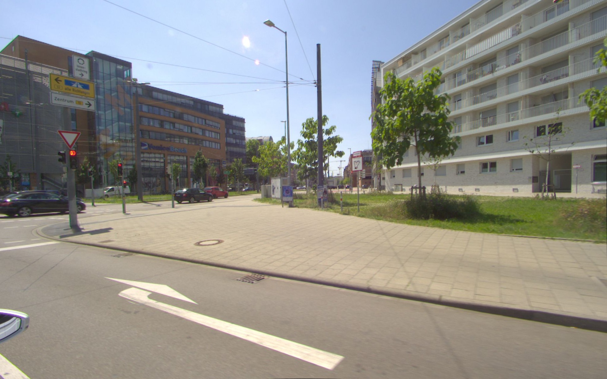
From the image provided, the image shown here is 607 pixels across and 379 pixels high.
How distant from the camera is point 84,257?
7261mm

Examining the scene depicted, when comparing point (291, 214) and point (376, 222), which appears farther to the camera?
point (291, 214)

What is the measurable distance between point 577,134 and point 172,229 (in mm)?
33563

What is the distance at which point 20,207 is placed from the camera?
17933mm

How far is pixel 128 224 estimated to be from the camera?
1299 cm

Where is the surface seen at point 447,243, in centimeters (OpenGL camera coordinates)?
(342, -110, -739)

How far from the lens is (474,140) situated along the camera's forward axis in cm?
3723

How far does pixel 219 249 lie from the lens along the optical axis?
24.9ft

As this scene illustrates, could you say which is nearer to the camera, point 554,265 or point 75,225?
point 554,265

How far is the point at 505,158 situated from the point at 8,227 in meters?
40.9

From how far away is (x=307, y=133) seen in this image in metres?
21.0

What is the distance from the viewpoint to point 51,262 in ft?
22.0

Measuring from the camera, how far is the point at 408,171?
164ft

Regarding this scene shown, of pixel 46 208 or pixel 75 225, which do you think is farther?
pixel 46 208

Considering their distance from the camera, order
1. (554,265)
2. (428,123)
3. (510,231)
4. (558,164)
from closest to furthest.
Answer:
(554,265), (510,231), (428,123), (558,164)

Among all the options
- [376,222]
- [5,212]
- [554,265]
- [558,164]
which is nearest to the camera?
[554,265]

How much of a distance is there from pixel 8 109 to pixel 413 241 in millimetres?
70112

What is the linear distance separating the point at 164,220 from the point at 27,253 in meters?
5.96

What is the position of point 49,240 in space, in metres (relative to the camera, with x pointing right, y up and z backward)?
(-8.12, -1.39, -9.89)

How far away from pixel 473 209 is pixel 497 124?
2701cm

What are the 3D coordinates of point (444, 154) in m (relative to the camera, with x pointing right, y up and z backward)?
(5.42, 1.51, -11.98)

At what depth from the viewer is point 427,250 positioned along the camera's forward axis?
672 centimetres

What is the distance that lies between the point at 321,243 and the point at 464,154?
37.1 metres
